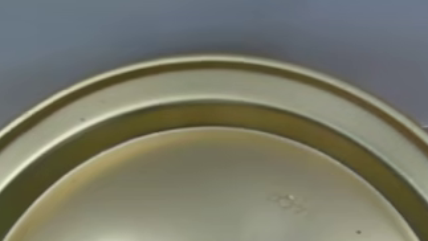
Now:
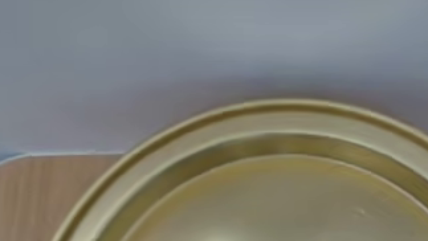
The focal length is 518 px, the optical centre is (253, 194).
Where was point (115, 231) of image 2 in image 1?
out of view
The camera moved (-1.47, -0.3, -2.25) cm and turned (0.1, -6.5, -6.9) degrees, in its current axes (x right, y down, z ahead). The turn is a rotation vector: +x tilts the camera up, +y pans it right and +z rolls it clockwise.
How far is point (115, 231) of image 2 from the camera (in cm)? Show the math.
In image 1: out of view, so can't triangulate
Depth ~ 17.7 cm
